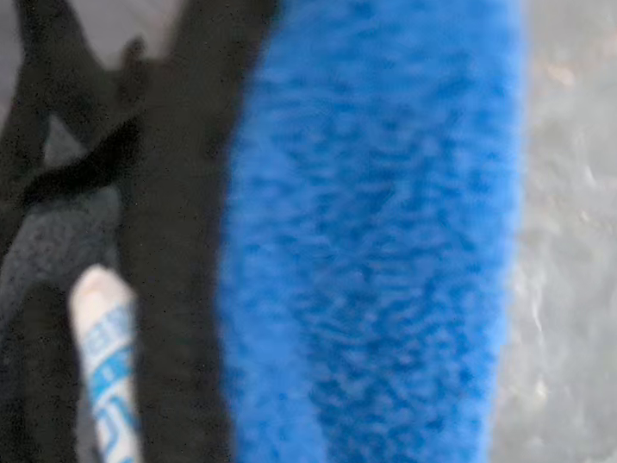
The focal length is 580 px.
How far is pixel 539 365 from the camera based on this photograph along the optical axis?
0.580ft

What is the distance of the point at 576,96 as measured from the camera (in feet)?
0.598

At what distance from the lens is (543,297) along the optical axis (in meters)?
0.177

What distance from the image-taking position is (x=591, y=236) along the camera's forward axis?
18.8 cm

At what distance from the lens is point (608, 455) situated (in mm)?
196

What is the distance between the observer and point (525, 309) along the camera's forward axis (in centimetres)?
17.3

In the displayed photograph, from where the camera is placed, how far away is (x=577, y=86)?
183mm

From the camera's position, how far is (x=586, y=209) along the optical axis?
0.186 m

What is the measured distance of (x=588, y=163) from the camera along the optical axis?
18.6 centimetres
